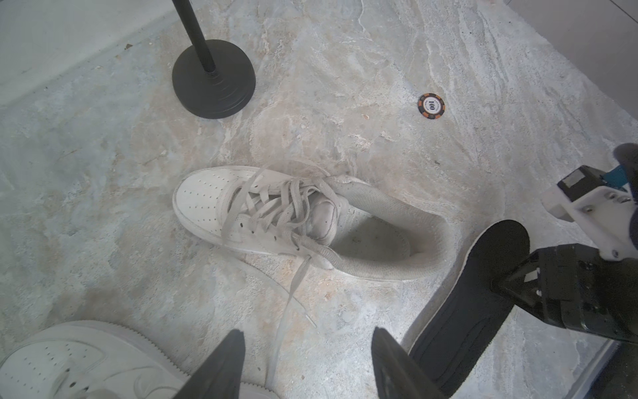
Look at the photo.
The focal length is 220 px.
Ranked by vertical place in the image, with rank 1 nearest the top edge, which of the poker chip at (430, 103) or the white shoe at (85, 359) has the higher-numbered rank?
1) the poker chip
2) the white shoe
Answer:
2
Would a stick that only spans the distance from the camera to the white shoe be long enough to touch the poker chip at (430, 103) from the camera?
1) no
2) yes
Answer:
1
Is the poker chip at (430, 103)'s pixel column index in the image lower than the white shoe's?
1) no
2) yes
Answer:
1
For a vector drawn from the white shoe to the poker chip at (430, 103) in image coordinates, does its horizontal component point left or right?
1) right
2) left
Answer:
1
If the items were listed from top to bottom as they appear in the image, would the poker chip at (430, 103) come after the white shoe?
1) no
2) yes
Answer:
1
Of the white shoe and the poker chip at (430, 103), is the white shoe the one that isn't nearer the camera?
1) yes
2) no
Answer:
2
